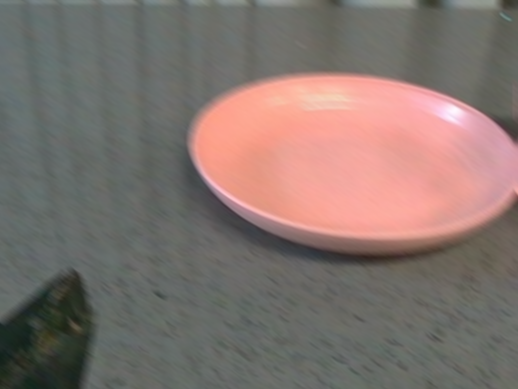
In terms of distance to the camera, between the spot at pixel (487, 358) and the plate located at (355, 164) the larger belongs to the plate located at (355, 164).
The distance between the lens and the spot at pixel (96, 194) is 34.7 cm.
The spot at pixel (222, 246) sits 30.4 cm from the camera.
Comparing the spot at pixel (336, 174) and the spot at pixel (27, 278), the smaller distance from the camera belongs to the spot at pixel (27, 278).
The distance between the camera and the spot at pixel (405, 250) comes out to 28.0 cm.
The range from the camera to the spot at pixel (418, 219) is 31.6 cm.
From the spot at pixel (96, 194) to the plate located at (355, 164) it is 16.2 cm.
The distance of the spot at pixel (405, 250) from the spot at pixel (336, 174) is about 8.9 cm.
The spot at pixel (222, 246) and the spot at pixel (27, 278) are 9.7 cm apart.
